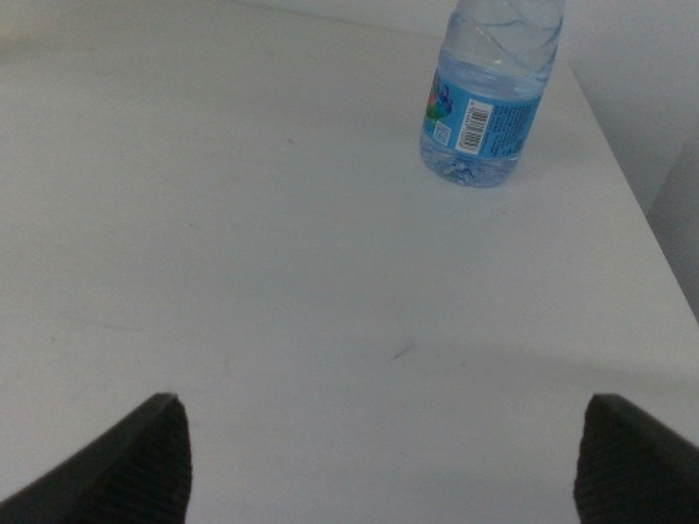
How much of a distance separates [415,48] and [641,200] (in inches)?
11.99

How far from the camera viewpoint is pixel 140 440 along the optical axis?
96 mm

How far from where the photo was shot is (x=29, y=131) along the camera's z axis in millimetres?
384

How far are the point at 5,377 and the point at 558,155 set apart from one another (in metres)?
0.379

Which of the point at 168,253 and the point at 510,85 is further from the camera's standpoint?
the point at 510,85

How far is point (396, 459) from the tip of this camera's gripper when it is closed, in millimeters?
138

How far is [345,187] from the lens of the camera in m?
0.394

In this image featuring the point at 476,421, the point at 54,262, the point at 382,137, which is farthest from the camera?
the point at 382,137

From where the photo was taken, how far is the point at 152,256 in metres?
0.318

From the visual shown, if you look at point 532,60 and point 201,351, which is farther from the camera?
point 532,60

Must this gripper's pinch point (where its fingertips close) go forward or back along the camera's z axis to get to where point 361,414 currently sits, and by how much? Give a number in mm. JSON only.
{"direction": "forward", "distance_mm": 146}

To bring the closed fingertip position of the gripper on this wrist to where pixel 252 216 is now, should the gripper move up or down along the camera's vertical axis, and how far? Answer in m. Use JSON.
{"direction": "up", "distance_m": 0.058}

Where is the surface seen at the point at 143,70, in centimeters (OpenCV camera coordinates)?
(-14.6, -13.6, 46.9)

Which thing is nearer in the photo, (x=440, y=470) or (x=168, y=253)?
(x=440, y=470)

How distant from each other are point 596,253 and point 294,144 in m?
0.196

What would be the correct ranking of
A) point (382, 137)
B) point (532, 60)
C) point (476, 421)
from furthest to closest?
point (382, 137)
point (532, 60)
point (476, 421)

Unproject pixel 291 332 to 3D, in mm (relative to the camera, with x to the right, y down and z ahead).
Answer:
(-26, 32, 294)

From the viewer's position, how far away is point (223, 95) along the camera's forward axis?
0.460 meters

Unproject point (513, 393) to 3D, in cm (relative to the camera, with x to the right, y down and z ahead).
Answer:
(7.1, 5.7, 28.6)

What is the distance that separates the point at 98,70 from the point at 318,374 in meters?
0.302

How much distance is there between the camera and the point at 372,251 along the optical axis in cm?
35.0

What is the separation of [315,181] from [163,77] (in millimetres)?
155

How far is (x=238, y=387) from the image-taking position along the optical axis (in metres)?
0.264

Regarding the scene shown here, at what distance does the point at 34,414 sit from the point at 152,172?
0.170 metres

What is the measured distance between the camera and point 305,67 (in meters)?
0.519

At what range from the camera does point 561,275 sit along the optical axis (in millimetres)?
361

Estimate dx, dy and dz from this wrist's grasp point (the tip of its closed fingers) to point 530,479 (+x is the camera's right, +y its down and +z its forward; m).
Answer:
(0.063, 0.051, 0.135)
